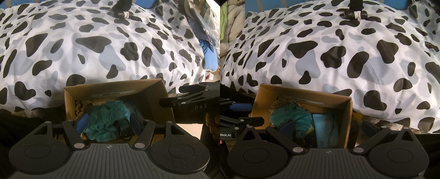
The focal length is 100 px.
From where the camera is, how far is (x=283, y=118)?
25.1 cm

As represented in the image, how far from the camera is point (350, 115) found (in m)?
0.18

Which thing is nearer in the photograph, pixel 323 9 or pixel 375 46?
pixel 375 46

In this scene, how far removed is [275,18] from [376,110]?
0.76m

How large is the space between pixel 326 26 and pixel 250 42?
0.43 m

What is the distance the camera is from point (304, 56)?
0.918ft

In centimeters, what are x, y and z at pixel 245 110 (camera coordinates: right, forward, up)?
(-19.5, 18.1, -3.4)

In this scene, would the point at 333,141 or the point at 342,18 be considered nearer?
the point at 333,141

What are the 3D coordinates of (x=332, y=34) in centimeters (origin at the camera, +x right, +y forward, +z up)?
(1.3, 29.6, 20.1)

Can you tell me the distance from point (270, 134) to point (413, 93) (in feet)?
1.00

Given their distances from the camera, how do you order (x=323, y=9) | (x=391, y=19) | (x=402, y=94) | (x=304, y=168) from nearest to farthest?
(x=304, y=168)
(x=402, y=94)
(x=391, y=19)
(x=323, y=9)

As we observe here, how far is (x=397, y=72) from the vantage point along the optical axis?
21.5 centimetres

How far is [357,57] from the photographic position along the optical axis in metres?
0.25

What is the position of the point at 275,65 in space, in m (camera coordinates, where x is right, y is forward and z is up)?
(-0.175, 0.292, 0.099)

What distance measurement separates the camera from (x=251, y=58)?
12.75 inches

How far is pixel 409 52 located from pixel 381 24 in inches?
5.93

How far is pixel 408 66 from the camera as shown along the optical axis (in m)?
0.22

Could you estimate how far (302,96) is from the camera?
24.9cm

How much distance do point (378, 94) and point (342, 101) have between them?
9.8cm

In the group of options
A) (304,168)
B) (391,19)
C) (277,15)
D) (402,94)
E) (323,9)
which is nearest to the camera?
(304,168)

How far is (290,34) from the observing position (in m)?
0.33

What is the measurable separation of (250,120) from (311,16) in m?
0.49

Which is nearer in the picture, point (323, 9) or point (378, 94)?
point (378, 94)
